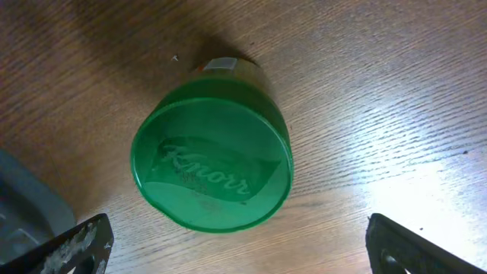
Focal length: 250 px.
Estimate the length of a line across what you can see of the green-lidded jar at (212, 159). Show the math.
True size: about 6.8 cm
Edges: (182, 85), (242, 229)
Size in the image = sqrt((242 - 182)^2 + (229 - 85)^2) = 156 px
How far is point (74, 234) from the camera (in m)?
0.07
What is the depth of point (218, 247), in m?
0.24
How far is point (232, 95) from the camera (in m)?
0.09
